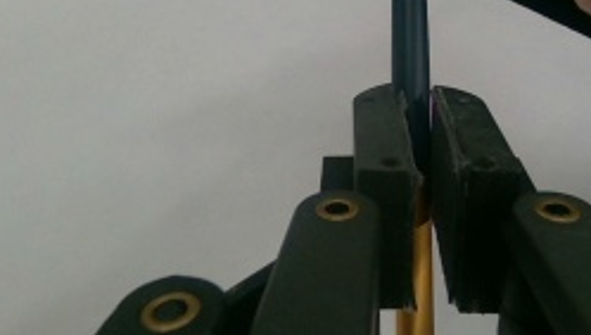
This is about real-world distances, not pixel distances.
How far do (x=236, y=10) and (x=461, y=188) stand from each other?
290 mm

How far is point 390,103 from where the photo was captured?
0.100m

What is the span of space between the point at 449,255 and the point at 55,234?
0.159 meters

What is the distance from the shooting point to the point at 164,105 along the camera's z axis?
260 mm

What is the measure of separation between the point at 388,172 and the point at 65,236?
0.155m

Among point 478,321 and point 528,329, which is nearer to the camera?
point 528,329

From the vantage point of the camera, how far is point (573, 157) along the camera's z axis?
0.983ft

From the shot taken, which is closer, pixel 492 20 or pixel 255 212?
pixel 255 212

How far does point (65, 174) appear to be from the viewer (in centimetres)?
21.8

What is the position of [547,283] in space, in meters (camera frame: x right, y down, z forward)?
(0.031, 0.014, 0.061)

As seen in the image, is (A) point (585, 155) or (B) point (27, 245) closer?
(B) point (27, 245)

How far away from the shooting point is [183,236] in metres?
0.208

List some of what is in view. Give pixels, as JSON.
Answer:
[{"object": "brush", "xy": [409, 20]}]

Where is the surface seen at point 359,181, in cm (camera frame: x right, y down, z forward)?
(1.0, 0.2, 7.9)

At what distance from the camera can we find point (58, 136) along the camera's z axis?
23.2 centimetres

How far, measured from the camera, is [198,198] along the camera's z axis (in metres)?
0.222

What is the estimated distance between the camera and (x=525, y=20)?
1.417 ft

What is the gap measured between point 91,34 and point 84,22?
0.041 ft
